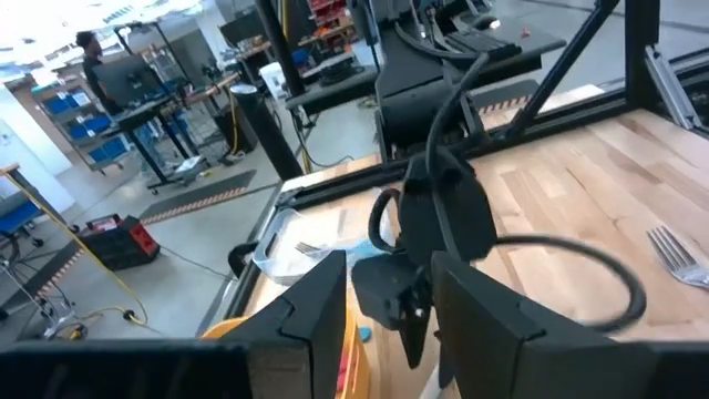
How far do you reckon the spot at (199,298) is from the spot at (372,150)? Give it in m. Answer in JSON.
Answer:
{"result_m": 1.76}
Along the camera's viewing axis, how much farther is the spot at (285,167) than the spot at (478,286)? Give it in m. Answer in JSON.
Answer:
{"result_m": 1.95}
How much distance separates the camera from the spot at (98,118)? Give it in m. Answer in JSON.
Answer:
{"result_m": 4.79}
